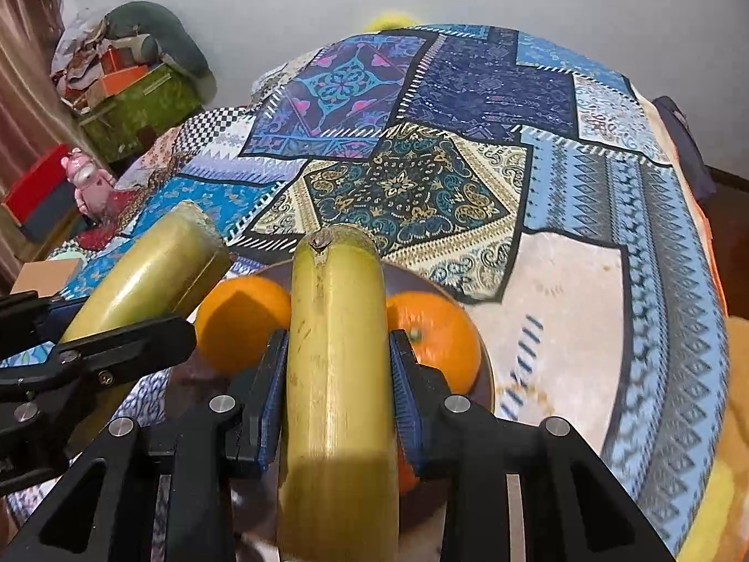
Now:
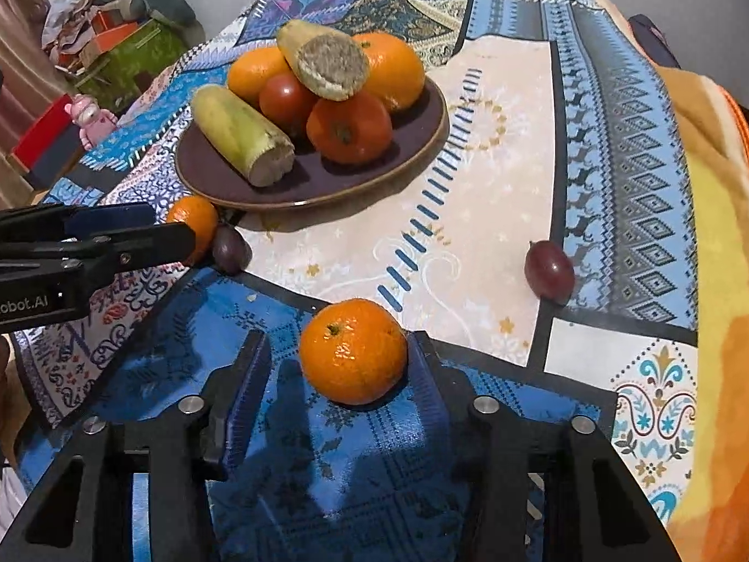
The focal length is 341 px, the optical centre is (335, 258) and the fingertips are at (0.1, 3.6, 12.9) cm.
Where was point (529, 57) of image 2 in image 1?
[597, 288]
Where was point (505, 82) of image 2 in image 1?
[567, 355]
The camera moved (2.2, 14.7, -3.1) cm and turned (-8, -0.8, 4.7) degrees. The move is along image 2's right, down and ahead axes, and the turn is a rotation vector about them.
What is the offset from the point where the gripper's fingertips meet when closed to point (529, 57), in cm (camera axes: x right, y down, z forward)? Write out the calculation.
In image 1: (597, 288)
Lens distortion: too large to triangulate
Depth: about 20.4 cm
Right of the camera: about 15.5 cm
Down from the camera: about -16.1 cm
From the fingertips = (right, down, depth) - fingertips = (15.5, -16.1, 20.4) - (0.1, 3.6, 12.9) = (15.4, -19.7, 7.5) cm
If I closed now, would that point be between the fingertips? no
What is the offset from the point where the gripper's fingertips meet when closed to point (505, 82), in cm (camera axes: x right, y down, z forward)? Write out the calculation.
In image 1: (567, 355)
Lens distortion: too large to triangulate
Depth: about 19.6 cm
Right of the camera: about 12.1 cm
Down from the camera: about -12.5 cm
From the fingertips = (right, down, depth) - fingertips = (12.1, -12.5, 19.6) - (0.1, 3.6, 12.9) = (12.0, -16.1, 6.7) cm
If I closed now, would that point be between the fingertips? no
